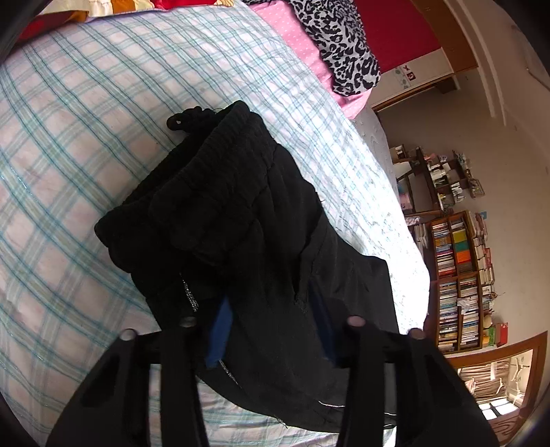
In camera coordinates, the spot at (392, 107) has a depth of 164.2 inches.
From the viewpoint of this photo, the spot at (120, 292) is 3.9 inches away.
In the real scene, the spot at (120, 292) and the spot at (145, 129) are separated by 4.7 inches, point to point.
The estimated depth of the spot at (356, 178) from the camera is 16.3 inches.
The depth of the spot at (340, 91) is 25.8 inches.
